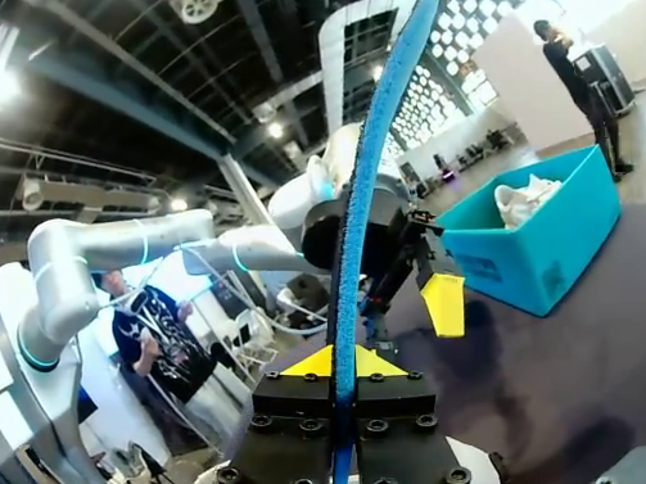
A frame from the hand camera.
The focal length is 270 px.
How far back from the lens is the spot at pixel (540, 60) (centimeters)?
289.2 centimeters
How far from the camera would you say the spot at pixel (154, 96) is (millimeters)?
3503 millimeters
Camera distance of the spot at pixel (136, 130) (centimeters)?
367.8 centimeters
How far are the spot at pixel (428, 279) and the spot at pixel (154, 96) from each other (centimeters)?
515.3 centimeters
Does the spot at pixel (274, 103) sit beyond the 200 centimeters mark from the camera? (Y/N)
Y
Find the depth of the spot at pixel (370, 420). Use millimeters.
66 millimeters
